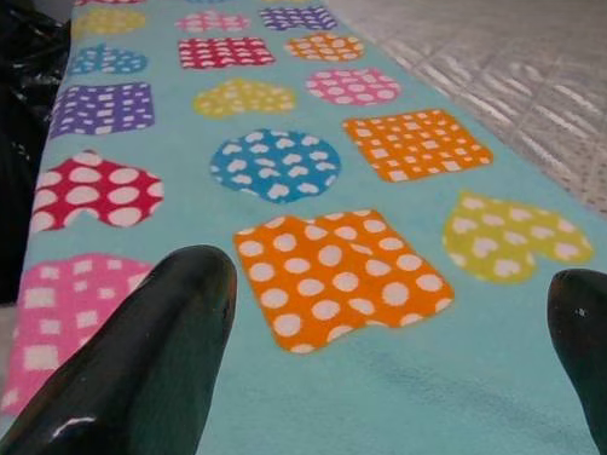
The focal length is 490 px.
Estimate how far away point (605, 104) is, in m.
0.692
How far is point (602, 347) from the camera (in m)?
0.084
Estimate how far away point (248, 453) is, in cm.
26.0
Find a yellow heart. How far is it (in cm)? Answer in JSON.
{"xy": [493, 237], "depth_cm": 42.2}
